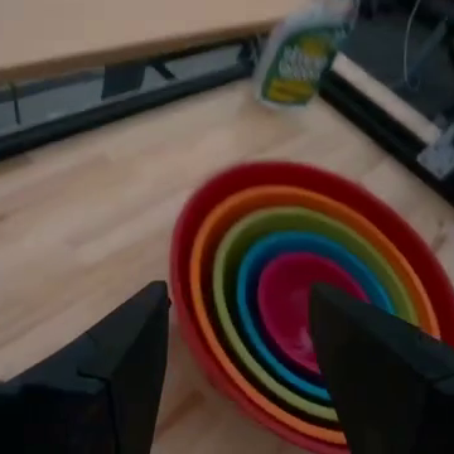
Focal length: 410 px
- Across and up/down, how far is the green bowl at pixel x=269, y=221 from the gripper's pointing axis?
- Right 4.6 cm; down 6.8 cm.
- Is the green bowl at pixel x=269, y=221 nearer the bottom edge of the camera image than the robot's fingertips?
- Nope.
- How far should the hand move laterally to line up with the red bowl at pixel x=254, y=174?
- Right 3.1 cm.
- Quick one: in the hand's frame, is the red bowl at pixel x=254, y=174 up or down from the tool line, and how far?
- Down 2.7 cm.
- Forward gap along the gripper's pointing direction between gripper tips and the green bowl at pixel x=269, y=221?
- 27.1 cm.
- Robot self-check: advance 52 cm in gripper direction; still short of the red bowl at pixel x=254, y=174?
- Nope.
